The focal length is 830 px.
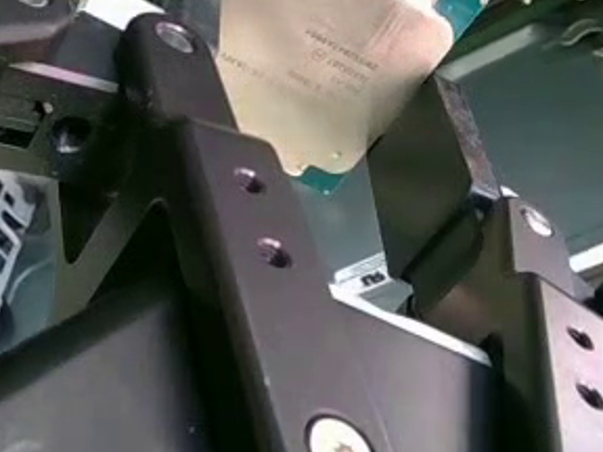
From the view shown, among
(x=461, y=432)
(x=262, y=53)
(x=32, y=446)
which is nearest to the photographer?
(x=32, y=446)

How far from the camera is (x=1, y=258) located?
1.327 feet

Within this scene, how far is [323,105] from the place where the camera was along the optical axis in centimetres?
15.2

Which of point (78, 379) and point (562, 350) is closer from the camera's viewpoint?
point (78, 379)

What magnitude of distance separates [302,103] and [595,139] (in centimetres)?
18.5

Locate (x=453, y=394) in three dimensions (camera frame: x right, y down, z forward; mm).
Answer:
(15, 17, 88)

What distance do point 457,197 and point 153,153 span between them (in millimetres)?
56

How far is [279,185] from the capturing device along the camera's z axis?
89mm

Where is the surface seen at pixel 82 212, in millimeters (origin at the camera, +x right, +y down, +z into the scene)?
(-29, -2, 111)

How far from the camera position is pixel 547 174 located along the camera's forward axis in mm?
302

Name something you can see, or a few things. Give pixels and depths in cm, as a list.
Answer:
- cpu (327,44): 14.6 cm

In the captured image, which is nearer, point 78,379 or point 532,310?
point 78,379

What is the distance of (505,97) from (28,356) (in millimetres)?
310

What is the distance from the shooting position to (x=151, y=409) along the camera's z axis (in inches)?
2.67

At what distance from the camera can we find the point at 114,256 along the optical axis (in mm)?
97

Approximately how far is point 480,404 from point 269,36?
0.080 meters

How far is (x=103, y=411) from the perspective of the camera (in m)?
0.065

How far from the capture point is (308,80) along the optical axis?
0.149 m
